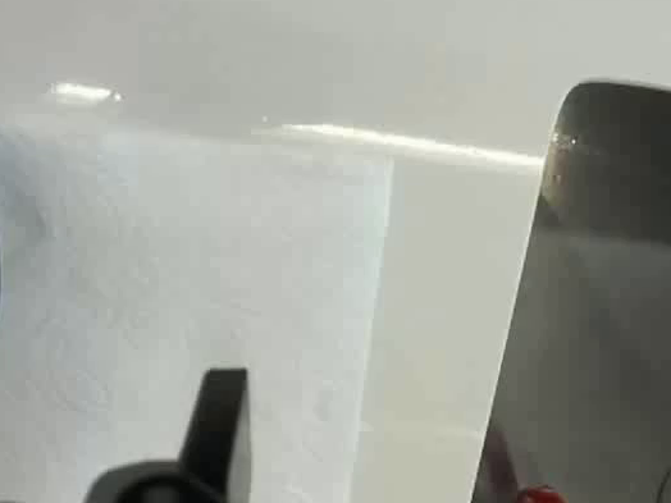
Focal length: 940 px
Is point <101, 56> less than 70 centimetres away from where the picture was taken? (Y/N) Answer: Y
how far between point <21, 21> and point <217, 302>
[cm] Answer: About 13.3 centimetres apart.
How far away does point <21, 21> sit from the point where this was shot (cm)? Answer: 35.1 centimetres, roughly.
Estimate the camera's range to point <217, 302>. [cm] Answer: 39.1 centimetres, roughly.
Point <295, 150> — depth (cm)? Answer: Depth: 38.2 centimetres.
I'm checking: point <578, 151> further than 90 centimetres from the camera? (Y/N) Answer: N
